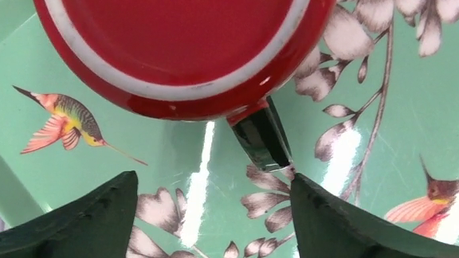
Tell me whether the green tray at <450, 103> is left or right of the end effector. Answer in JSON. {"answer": "right"}
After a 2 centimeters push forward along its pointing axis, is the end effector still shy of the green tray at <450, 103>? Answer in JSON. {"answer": true}
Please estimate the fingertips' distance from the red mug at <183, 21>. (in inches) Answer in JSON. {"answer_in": 3.0}
